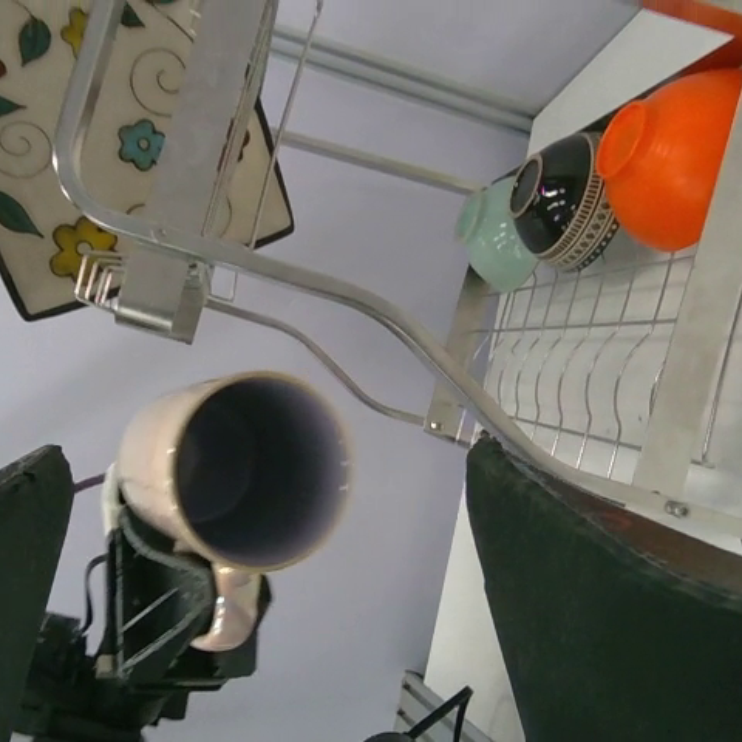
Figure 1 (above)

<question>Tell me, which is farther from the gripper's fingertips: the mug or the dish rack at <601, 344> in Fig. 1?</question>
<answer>The dish rack.</answer>
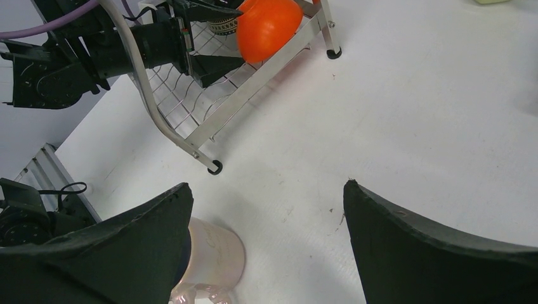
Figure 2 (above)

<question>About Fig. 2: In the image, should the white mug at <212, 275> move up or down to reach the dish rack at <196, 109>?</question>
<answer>Up.</answer>
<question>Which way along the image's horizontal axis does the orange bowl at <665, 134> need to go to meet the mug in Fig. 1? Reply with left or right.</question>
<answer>Left.</answer>
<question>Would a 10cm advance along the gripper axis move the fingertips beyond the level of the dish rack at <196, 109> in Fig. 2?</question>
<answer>No.</answer>
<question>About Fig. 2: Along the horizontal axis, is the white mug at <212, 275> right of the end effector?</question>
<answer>No.</answer>
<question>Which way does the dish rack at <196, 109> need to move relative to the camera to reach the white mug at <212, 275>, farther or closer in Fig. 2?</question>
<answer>Closer.</answer>
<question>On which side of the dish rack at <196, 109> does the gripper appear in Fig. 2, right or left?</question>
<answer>Right.</answer>
